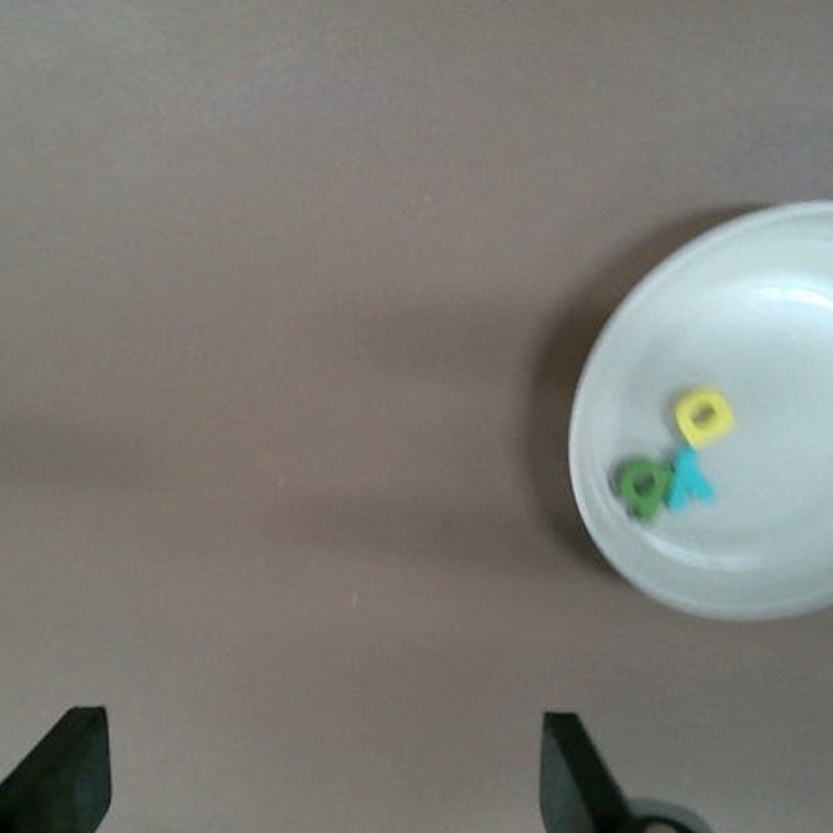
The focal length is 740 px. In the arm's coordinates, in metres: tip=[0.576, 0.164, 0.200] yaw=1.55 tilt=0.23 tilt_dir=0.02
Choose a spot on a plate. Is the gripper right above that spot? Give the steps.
Plate: at (830, 315)
Spot straight below the gripper: (348, 438)
Offset right in the image ~ 0.222 m
Offset up in the image ~ 0.060 m
Image right, in the arm's axes = (cos(yaw), sin(yaw)) = (cos(1.55), sin(1.55)) = (0.021, 1.000)
Image up, in the arm's axes = (-sin(yaw), cos(yaw)) = (-1.000, 0.021)
Move = offset right * image right + offset up * image up = 0.222 * (0.021, 1.000) + 0.060 * (-1.000, 0.021) = (-0.055, 0.223) m
New position = tip + move = (0.576, 0.164) + (-0.055, 0.223) = (0.521, 0.387) m
Length of the move = sqrt((-0.055)**2 + 0.223**2) = 0.230 m
Lined up (within 0.02 m)? 0.230 >= 0.02, so no
